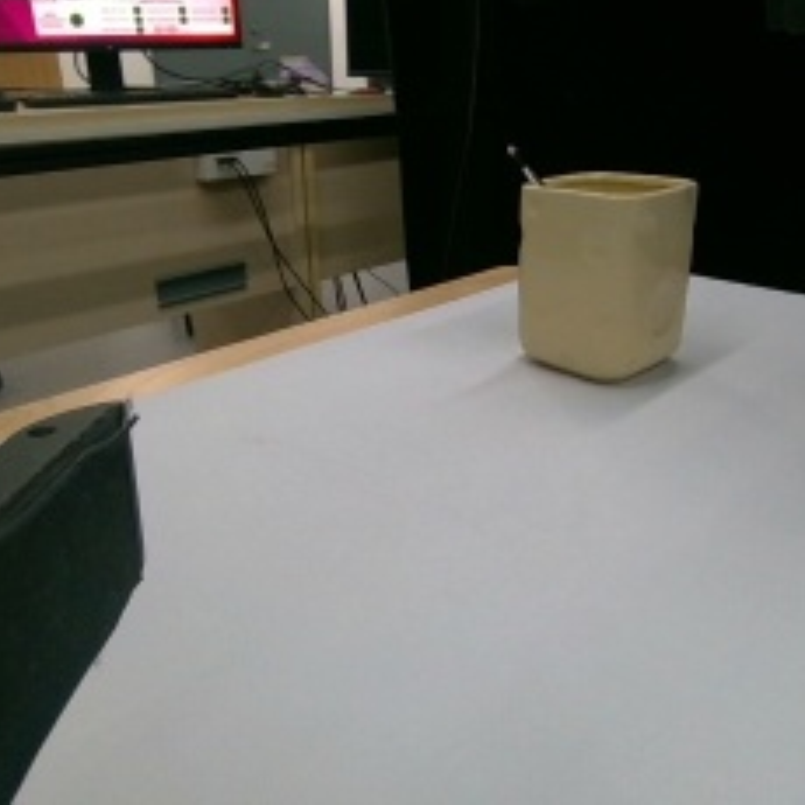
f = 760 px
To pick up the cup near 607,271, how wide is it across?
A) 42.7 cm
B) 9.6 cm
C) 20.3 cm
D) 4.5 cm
B
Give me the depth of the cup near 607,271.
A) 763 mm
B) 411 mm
B
